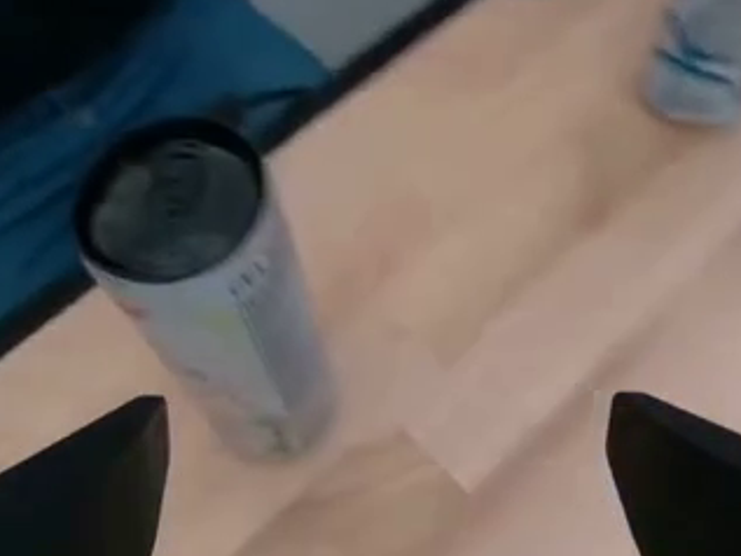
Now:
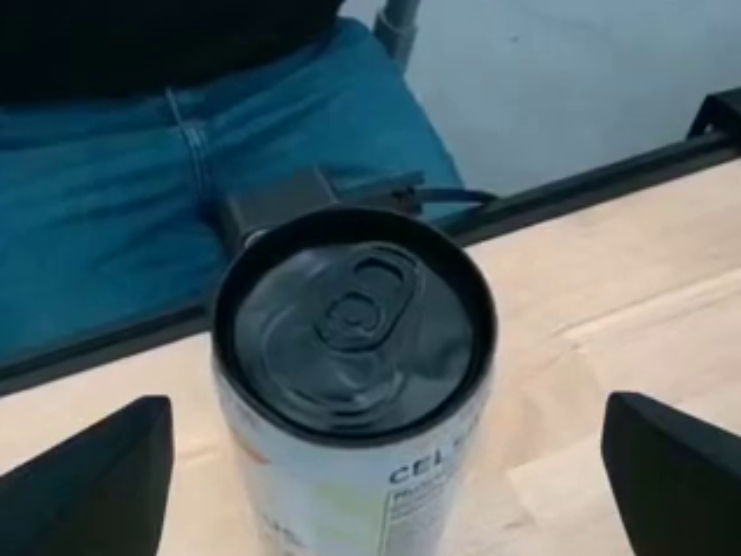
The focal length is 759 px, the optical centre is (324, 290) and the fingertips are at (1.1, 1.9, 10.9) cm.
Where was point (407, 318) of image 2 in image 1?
[209, 183]
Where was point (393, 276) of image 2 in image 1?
[188, 159]
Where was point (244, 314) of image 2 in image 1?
[100, 226]
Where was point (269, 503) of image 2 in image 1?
[169, 351]
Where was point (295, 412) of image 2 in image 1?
[154, 270]
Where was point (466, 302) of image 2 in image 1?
[238, 153]
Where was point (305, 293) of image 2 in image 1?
[136, 193]
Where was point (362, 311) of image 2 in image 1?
[175, 189]
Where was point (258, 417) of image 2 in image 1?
[127, 281]
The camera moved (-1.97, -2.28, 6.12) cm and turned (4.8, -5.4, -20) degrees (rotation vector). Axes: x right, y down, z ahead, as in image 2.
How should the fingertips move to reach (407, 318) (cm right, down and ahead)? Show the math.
Match in image 1: (209, 183)
Lens distortion: small
With the camera's turn undone = (209, 183) rotated by (-4.8, 5.4, 20) degrees = (312, 227)
Parallax in x = 312 - 407 = -95 px
Pixels from centre = 312 - 324 = -12 px
Depth = (focal length · move right - pixels from centre · move ahead) / parallax = (759 · (-1.97) - (-12) · 6.12) / (-95) = (-1495.23 - (-73.44)) / (-95) = -1421.79 / (-95) = 15.0 cm
Right of the camera = (x - centre x) · depth / focal length = (407 - 324) · 15.0 / 759 = 1.6 cm
Down from the camera = (y - centre y) · depth / focal length = (318 - 290) · 15.0 / 759 = 0.6 cm
Offset = (right, down, depth) - fingertips = (1.6, 0.6, 15.0) - (1.1, 1.9, 10.9) = (0.5, -1.3, 4.1) cm
Is that point where the fingertips would close? no
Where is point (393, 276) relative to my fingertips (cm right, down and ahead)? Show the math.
Match in image 1: (188, 159)
Lens distortion: small
With the camera's turn undone = (188, 159) rotated by (-4.8, 5.4, 20) degrees = (301, 198)
Parallax in x = 301 - 393 = -92 px
Pixels from centre = 301 - 324 = -23 px
Depth = (focal length · move right - pixels from centre · move ahead) / parallax = (759 · (-1.97) - (-23) · 6.12) / (-92) = (-1495.23 - (-140.76)) / (-92) = -1354.47 / (-92) = 14.7 cm
Right of the camera = (x - centre x) · depth / focal length = (393 - 324) · 14.7 / 759 = 1.3 cm
Down from the camera = (y - centre y) · depth / focal length = (276 - 290) · 14.7 / 759 = -0.3 cm
Offset = (right, down, depth) - fingertips = (1.3, -0.3, 14.7) - (1.1, 1.9, 10.9) = (0.2, -2.2, 3.8) cm
Is that point where the fingertips would close? no
